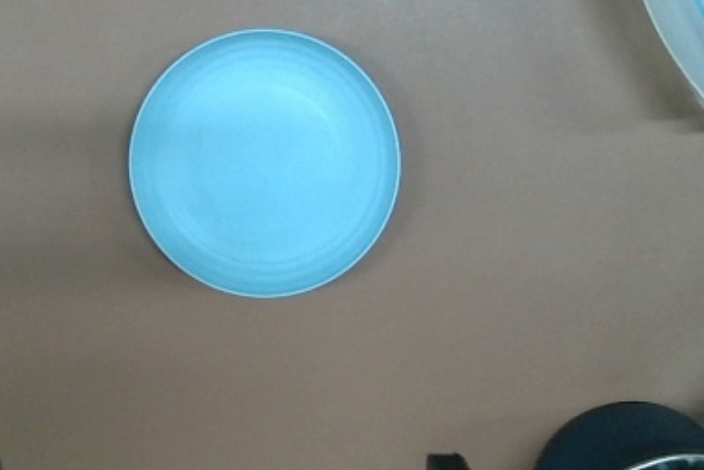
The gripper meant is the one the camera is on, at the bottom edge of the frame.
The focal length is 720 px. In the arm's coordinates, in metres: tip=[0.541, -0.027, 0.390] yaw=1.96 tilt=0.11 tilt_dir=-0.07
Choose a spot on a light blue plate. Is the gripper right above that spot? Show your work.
Light blue plate: at (265, 163)
Going straight down, the gripper lands at: (271, 173)
Gap right in the image ≈ -0.004 m
Gap up in the image ≈ 0.008 m
Image right, in the arm's axes = (cos(yaw), sin(yaw)) = (cos(1.96), sin(1.96)) = (-0.379, 0.925)
Image up, in the arm's axes = (-sin(yaw), cos(yaw)) = (-0.925, -0.379)
Move = gap right × image right + gap up × image up = -0.004 × (-0.379, 0.925) + 0.008 × (-0.925, -0.379) = (-0.006, -0.007) m
New position = tip + move = (0.541, -0.027) + (-0.006, -0.007) = (0.535, -0.034) m
Distance to move = √((-0.006)² + (-0.007)²) = 0.009 m
Lined up (within 0.02 m)? 0.009 < 0.02, so yes
